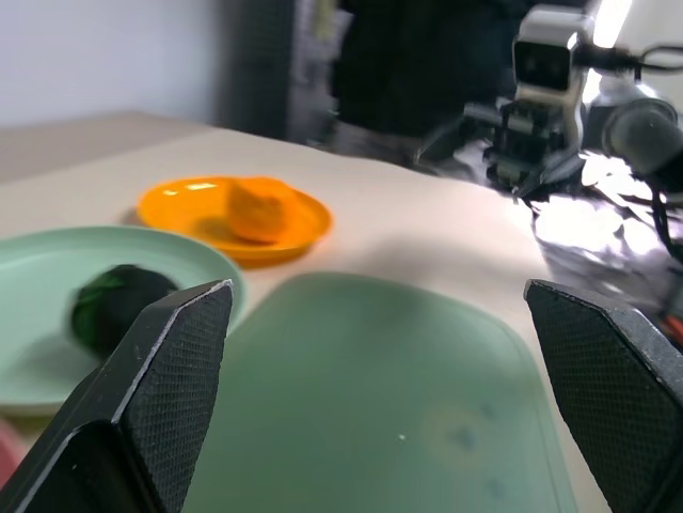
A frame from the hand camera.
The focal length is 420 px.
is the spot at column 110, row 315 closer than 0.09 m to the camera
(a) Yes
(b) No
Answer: (b) No
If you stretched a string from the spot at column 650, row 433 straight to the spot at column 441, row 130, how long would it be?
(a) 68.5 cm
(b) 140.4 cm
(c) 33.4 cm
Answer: (c) 33.4 cm
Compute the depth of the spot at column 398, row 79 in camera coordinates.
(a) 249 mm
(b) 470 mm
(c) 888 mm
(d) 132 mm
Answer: (c) 888 mm
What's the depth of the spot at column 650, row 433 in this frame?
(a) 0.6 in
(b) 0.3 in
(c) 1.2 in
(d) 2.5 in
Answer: (d) 2.5 in
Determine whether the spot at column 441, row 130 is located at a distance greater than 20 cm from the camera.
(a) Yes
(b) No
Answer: (a) Yes
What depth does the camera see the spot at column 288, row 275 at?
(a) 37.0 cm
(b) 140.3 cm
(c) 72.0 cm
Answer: (a) 37.0 cm
